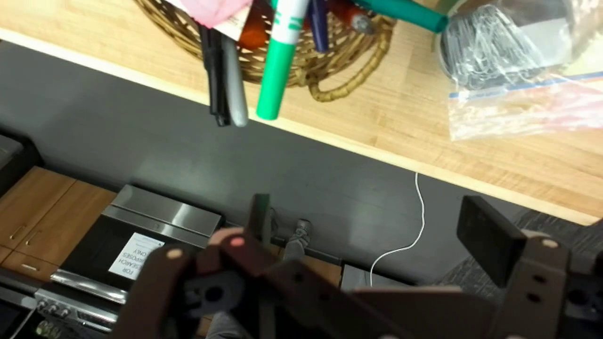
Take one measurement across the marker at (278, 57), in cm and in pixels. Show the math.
Real span: about 1.3 cm
Edge pixels: (267, 54), (292, 61)
Apparent span = sqrt((292 - 267)^2 + (61 - 54)^2) = 26 px
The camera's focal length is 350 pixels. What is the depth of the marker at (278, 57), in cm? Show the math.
Distance from the camera = focal length * real span / apparent span = 350 * 1.3 / 26 = 17.5 cm
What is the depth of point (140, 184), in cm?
244.6
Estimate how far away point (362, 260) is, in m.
2.476
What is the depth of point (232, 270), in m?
0.107
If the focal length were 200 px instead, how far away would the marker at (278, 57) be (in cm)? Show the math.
Distance from the camera = focal length * real span / apparent span = 200 * 1.3 / 26 = 10.0 cm
